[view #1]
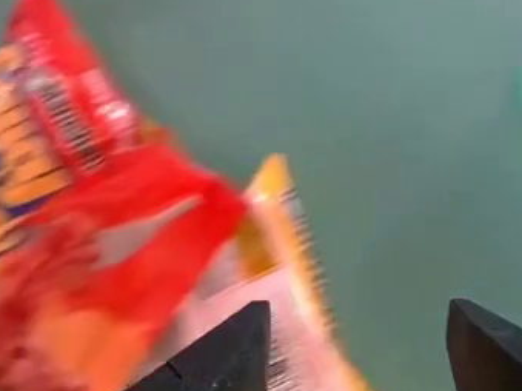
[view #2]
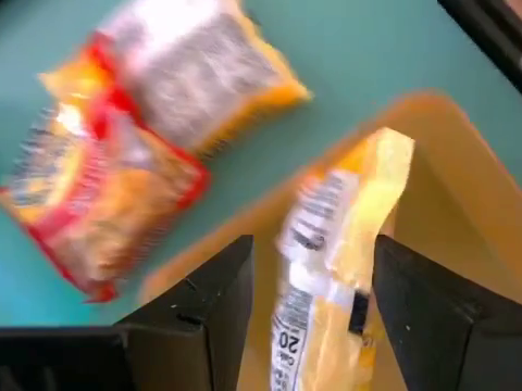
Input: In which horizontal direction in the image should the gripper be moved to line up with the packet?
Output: left
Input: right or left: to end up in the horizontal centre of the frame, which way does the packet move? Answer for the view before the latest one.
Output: right
